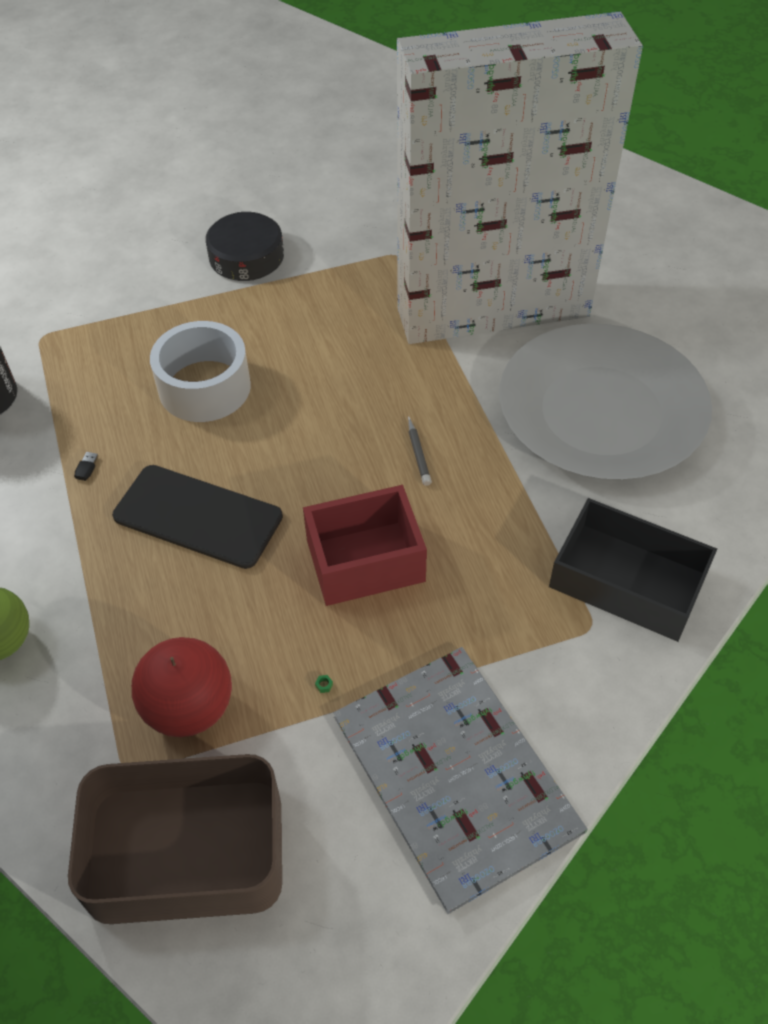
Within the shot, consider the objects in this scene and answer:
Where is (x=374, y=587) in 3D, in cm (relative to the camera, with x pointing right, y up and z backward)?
(-0.8, -6.6, -91.4)

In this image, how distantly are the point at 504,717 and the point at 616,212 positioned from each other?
2.202ft

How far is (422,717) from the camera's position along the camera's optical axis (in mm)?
843

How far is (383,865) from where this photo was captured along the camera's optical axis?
2.567ft

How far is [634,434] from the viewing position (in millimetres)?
1025

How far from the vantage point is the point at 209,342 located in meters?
1.075

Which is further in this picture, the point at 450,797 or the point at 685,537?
the point at 685,537

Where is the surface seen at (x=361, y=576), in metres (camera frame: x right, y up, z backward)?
(-0.019, -0.055, -0.895)

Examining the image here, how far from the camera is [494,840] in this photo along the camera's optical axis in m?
0.783

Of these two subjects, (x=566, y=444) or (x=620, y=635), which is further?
(x=566, y=444)

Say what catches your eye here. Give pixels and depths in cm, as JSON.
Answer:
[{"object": "box", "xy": [508, 170], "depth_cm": 95.6}, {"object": "plate", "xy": [605, 401], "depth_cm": 105.1}]

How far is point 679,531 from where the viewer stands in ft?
3.150

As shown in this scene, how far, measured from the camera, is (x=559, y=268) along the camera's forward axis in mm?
1064

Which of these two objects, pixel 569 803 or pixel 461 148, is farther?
pixel 461 148

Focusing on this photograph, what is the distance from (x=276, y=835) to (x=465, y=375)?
1.709 feet

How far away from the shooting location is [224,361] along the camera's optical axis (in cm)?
109.1

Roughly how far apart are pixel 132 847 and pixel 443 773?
0.241 meters

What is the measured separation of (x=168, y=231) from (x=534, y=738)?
2.411 feet
